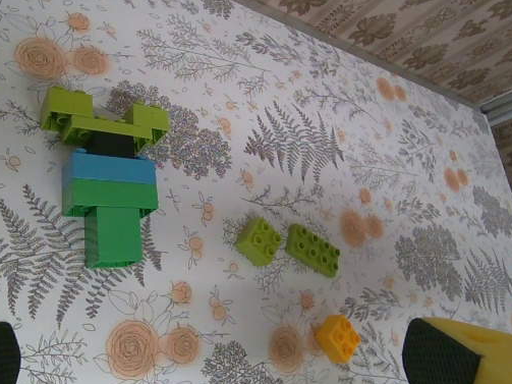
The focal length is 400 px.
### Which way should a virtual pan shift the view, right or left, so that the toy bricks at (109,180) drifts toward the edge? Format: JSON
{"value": "right"}

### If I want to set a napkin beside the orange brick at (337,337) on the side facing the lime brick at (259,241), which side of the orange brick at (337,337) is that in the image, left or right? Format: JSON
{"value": "left"}

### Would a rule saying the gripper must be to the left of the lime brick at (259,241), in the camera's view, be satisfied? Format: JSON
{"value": "yes"}

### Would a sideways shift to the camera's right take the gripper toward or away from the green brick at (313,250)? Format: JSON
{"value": "toward"}

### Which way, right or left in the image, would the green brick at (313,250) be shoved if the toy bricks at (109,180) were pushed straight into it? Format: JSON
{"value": "right"}

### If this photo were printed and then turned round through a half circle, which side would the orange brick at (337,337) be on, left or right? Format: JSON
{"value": "left"}

